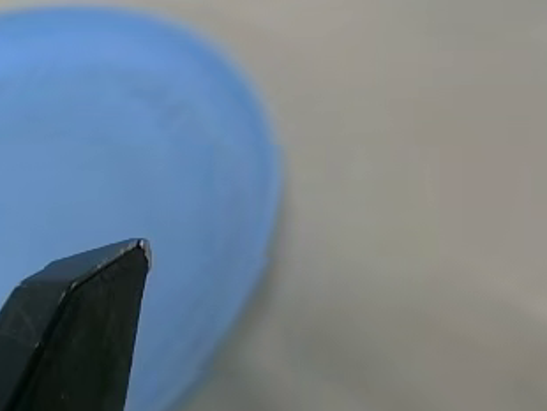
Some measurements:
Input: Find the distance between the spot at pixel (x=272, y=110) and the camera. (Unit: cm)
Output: 23.3cm.
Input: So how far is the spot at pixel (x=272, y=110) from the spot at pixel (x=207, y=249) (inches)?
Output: 2.4in.
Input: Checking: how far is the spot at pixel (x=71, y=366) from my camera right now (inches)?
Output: 3.0in.
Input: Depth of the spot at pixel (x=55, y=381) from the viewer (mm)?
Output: 71mm.
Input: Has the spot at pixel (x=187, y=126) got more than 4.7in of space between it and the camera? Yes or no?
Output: Yes.
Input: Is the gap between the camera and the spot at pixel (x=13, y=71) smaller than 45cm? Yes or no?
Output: Yes.
